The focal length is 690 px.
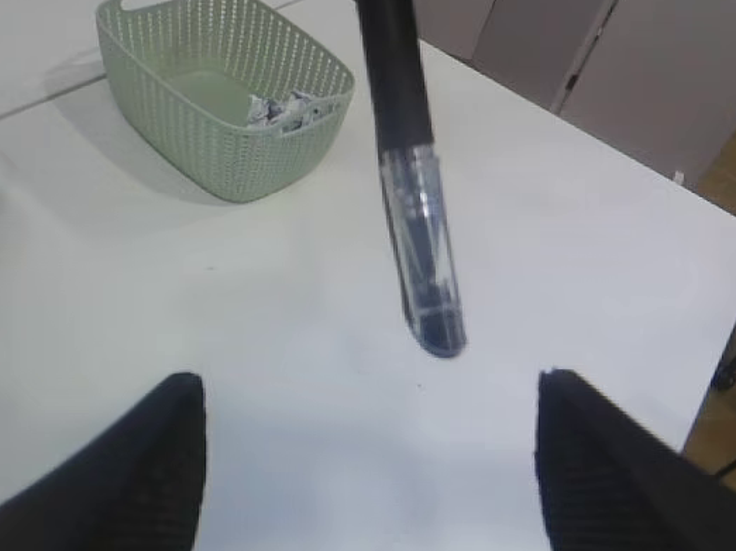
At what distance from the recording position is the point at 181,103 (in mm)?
521

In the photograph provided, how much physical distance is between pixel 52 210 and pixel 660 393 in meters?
0.493

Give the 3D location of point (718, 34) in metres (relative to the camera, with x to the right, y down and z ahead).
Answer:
(0.800, -0.552, 1.581)

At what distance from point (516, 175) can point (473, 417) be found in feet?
0.963

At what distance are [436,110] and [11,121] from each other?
410 millimetres

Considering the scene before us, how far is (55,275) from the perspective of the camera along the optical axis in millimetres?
498

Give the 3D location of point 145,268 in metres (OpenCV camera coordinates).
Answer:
(-0.166, -0.005, 0.519)

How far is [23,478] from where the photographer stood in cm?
40.5

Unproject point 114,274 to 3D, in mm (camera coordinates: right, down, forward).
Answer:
(-186, -1, 510)

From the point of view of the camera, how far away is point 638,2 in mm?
1610

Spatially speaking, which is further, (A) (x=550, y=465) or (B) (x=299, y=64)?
(B) (x=299, y=64)

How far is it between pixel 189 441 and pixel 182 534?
1.4 centimetres

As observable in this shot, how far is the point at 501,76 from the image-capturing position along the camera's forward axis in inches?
82.45

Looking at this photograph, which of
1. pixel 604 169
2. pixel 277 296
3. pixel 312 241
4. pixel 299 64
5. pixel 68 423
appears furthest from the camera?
pixel 604 169

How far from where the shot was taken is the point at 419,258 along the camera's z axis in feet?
0.411

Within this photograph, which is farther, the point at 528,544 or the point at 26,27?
the point at 26,27

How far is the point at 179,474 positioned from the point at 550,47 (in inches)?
76.76

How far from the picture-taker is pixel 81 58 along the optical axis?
66.6 centimetres

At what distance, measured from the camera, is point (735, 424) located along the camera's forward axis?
4.934ft

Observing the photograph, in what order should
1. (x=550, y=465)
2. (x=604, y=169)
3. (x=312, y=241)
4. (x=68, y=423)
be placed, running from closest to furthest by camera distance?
1. (x=550, y=465)
2. (x=68, y=423)
3. (x=312, y=241)
4. (x=604, y=169)

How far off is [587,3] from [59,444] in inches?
65.68

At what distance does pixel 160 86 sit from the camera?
20.86 inches

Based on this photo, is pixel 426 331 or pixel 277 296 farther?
pixel 277 296
